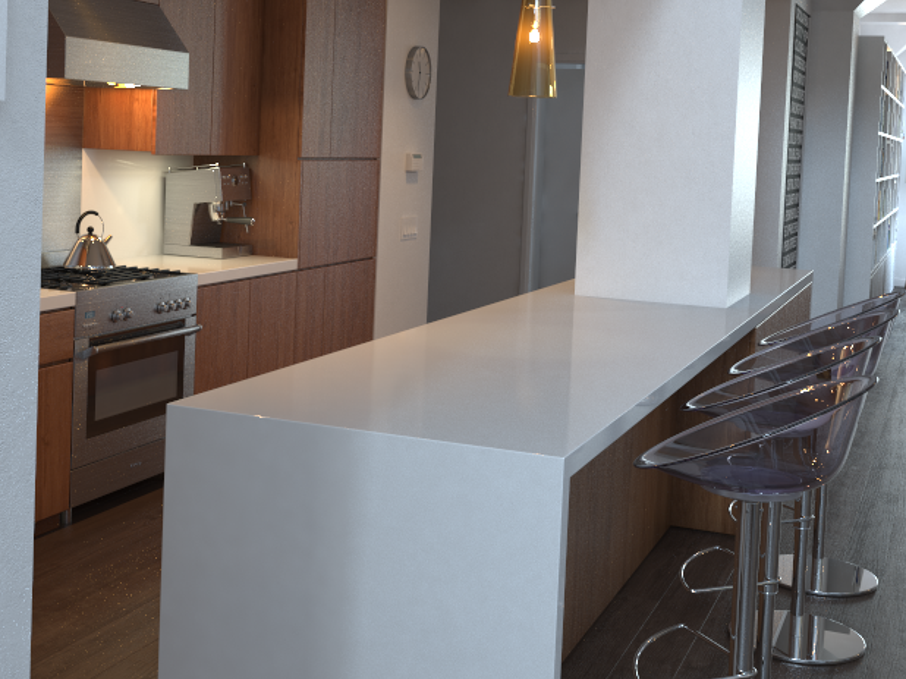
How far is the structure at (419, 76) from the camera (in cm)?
740.0
